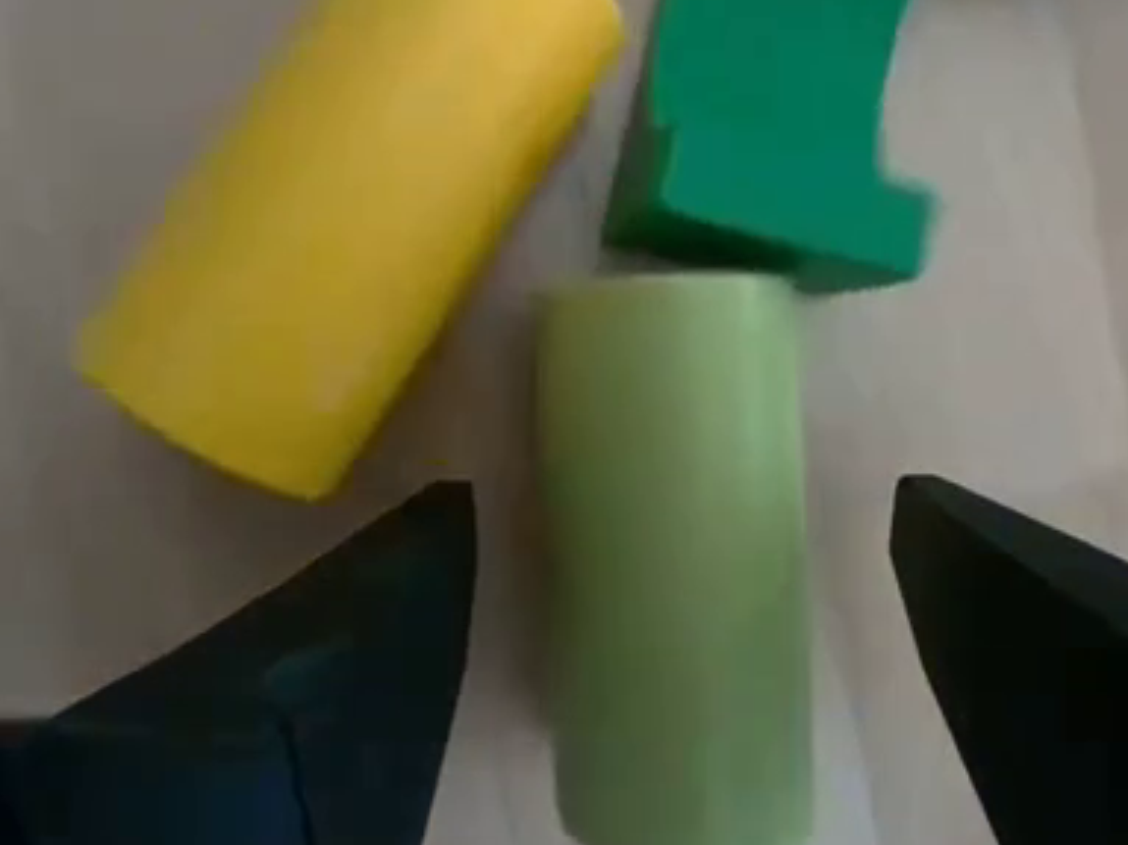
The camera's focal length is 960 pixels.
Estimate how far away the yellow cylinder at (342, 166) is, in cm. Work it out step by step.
Physical size: about 2.8 cm
Opposite edges: (248, 104), (482, 258)
Apparent size = sqrt((482 - 248)^2 + (258 - 104)^2) = 280 px
Depth = focal length * physical size / apparent size = 960 * 2.8 / 280 = 9.6 cm
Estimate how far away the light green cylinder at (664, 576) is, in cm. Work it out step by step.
Physical size: about 2.6 cm
Opposite edges: (553, 580), (804, 572)
Apparent size = sqrt((804 - 553)^2 + (580 - 572)^2) = 251 px
Depth = focal length * physical size / apparent size = 960 * 2.6 / 251 = 9.9 cm
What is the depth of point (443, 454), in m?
0.119
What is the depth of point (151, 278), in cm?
9.1
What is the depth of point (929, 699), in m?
0.127
